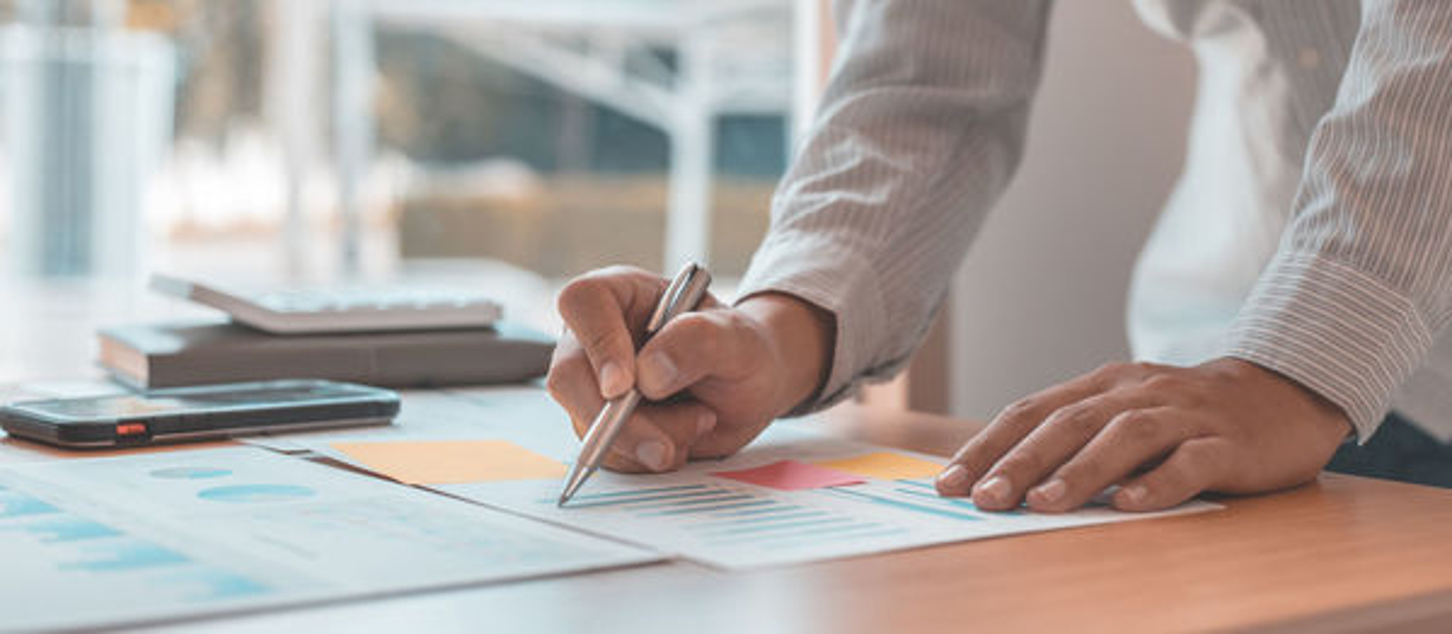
Question: What is the real-world size of the paper document @ 722,499 at its longest? Roughly is fine.
Answer: Approx. 12in.

Question: Which one is more distant from the lens: the orange paper @ 451,460 or the calculator?
Answer: The calculator.

Question: Whats the length of the dark notebook cover
Roughly is fine.
Answer: Approx. 8in.

Question: How long is the orange paper @ 451,460 in reality? Roughly is fine.
Answer: Approx. 3in.

Question: How long is the calculator, measured along its longest visible side? Roughly is fine.
Answer: Approx. 6in.

